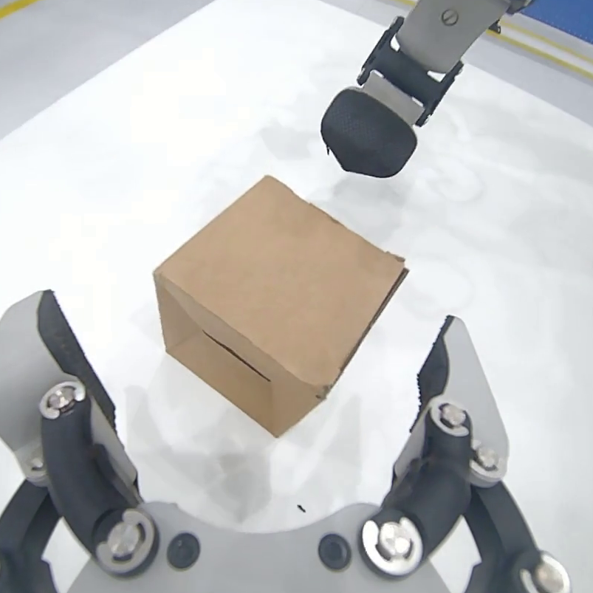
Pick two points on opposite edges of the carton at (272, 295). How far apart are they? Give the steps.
Actual span ≈ 8.0 cm
Endpoints: (196, 235), (351, 358)
Apparent span = √((351 - 196)² + (358 - 235)²) = 198 px
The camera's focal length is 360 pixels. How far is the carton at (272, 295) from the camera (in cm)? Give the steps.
Distance from the camera = focal length × actual span / apparent span = 360 × 8.0 / 198 = 14.5 cm
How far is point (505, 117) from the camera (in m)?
0.431
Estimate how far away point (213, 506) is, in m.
0.169
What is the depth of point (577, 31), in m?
2.076
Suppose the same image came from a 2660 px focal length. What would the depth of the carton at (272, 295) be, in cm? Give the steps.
Distance from the camera = focal length × actual span / apparent span = 2660 × 8.0 / 198 = 107.5 cm
